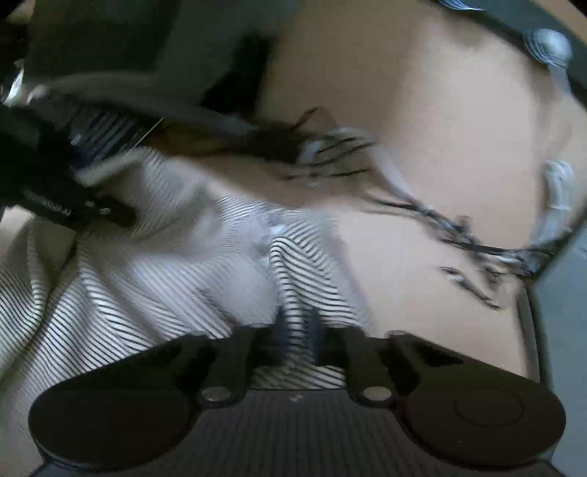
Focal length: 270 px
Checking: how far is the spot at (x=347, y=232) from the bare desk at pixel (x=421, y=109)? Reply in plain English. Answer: Just about 192 mm.
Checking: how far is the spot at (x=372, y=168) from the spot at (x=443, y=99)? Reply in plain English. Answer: Just about 138 mm.
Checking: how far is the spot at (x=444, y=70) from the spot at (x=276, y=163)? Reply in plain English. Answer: Just about 261 mm.
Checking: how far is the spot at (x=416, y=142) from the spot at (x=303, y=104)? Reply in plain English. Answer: Just about 167 mm.
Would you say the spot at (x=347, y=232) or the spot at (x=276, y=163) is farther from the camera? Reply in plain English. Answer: It's the spot at (x=276, y=163).
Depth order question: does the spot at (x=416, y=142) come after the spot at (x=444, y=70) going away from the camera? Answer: yep
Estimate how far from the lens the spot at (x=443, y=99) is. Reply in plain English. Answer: Somewhere near 269 mm.
